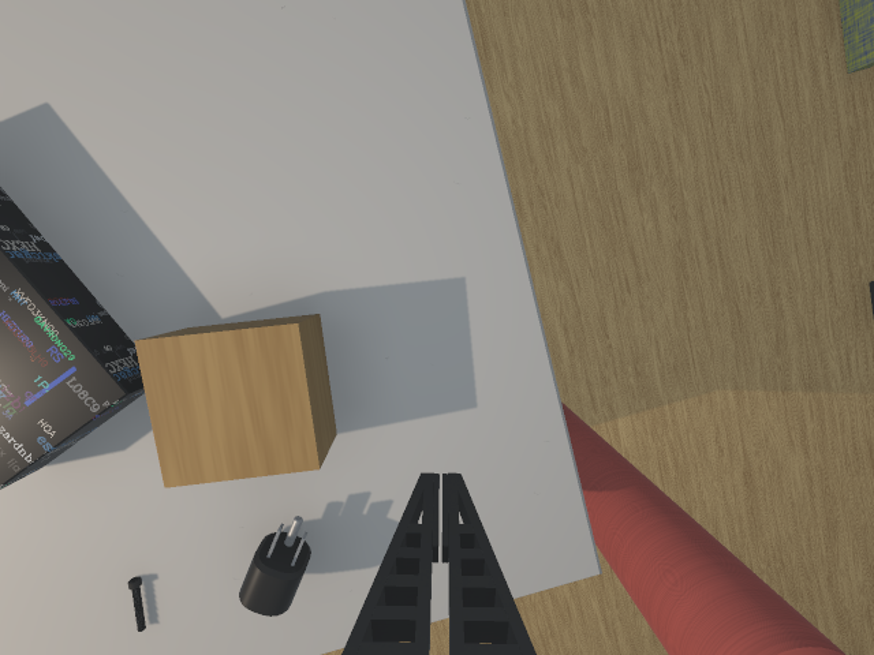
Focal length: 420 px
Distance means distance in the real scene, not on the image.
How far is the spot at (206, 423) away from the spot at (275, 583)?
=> Around 8.8 centimeters
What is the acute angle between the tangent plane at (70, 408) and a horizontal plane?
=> Around 0°
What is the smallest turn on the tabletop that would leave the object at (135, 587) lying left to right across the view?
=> Around 88°
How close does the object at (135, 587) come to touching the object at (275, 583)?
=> Around 6.3 centimeters
